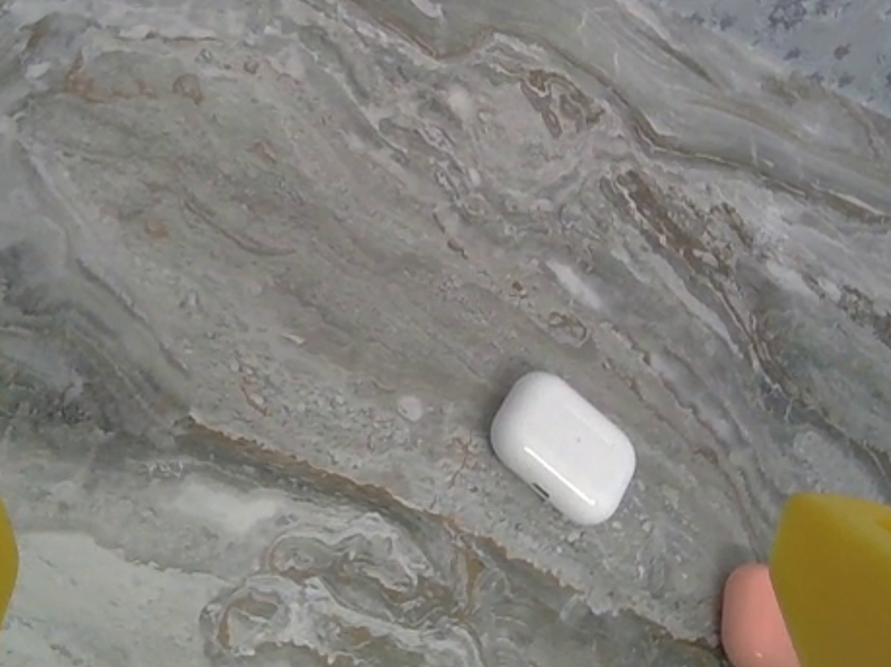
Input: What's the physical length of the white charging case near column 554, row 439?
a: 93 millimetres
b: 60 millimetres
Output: b
